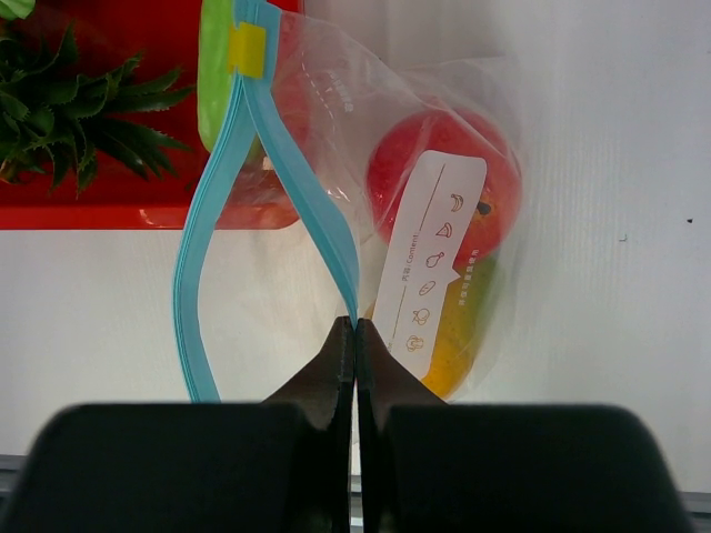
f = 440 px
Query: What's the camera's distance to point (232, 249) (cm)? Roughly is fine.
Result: Close to 31 centimeters.
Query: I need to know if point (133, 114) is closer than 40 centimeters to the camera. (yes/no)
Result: Yes
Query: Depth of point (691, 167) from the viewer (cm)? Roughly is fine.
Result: Roughly 25 centimeters.
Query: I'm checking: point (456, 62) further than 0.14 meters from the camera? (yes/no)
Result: Yes
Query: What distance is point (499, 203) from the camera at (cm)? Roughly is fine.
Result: Roughly 22 centimeters.
